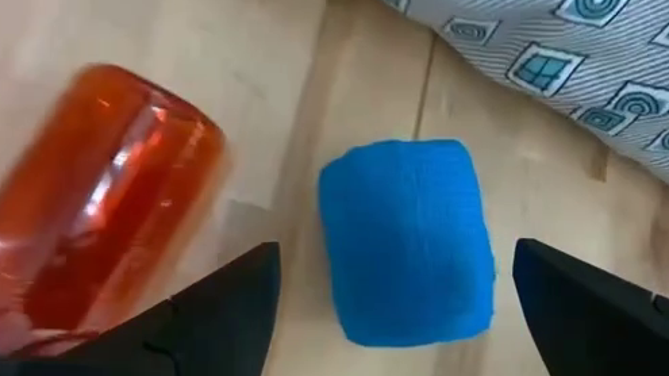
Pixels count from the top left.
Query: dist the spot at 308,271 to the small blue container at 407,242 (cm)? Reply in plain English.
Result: The distance separating the spot at 308,271 and the small blue container at 407,242 is roughly 5.0 cm.
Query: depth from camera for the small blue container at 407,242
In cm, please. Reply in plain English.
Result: The range from the camera to the small blue container at 407,242 is 11.3 cm.
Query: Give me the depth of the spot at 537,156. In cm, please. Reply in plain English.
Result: The camera sees the spot at 537,156 at a depth of 17.3 cm.
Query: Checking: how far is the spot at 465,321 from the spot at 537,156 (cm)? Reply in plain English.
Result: The segment joining the spot at 465,321 and the spot at 537,156 has a length of 9.2 cm.
